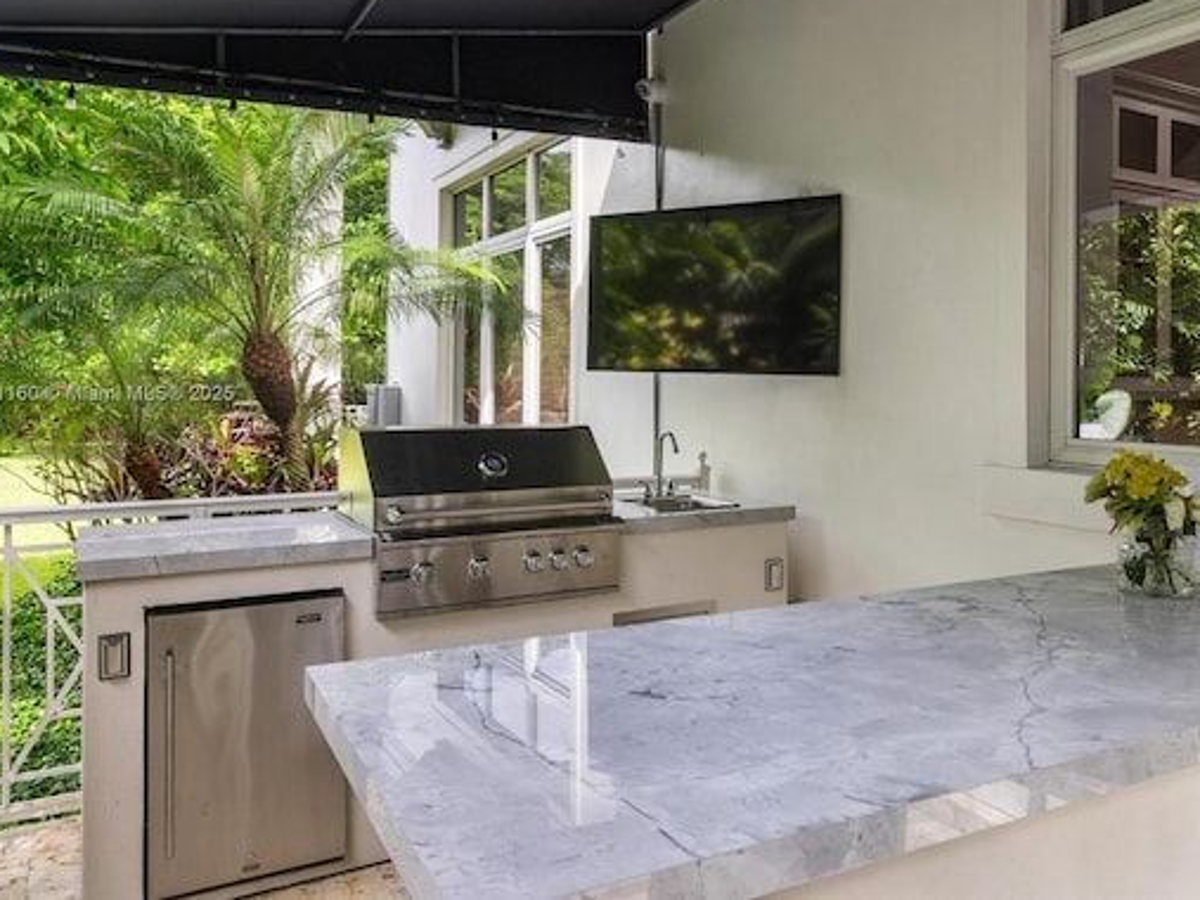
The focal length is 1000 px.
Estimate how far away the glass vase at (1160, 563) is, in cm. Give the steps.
Opposite edges: (1119, 566), (1187, 566)
True size ≈ 13.2 cm
Apparent size = 1187 - 1119 = 68 px
Distance from the camera = focal length × true size / apparent size = 1000 × 13.2 / 68 = 194.1 cm
